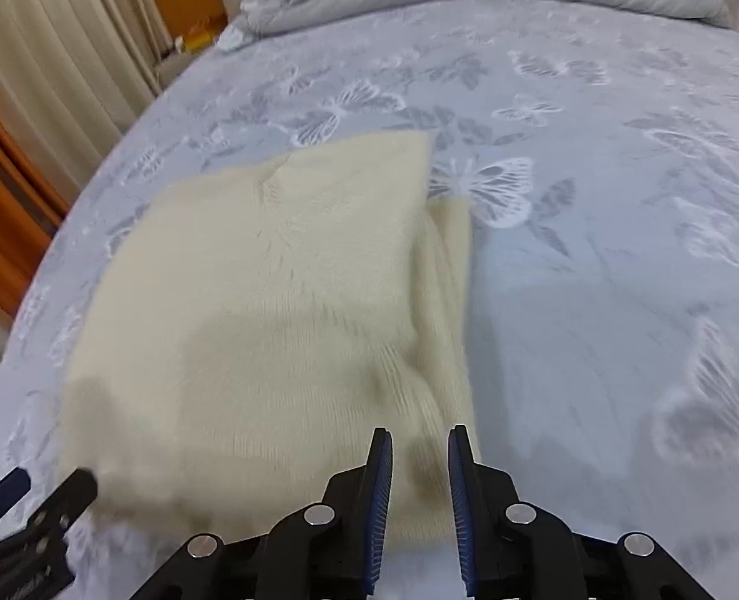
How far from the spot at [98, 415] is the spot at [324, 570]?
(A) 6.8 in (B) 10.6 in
A
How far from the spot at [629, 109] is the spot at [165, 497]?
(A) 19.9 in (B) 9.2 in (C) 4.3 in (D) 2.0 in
A
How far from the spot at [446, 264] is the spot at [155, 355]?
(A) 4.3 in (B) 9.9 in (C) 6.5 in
C
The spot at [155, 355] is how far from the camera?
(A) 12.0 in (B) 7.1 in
B
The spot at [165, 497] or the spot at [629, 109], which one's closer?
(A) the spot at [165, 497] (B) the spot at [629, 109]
A
